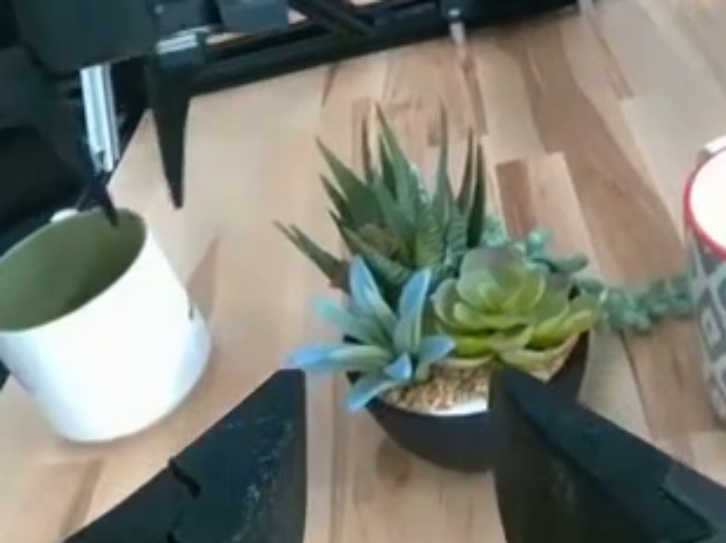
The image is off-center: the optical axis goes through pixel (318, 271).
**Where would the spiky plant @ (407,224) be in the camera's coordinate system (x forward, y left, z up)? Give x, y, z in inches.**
(12.1, -1.2, 0.7)

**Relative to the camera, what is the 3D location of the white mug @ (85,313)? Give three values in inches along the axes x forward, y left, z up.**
(13.7, 4.4, -0.8)

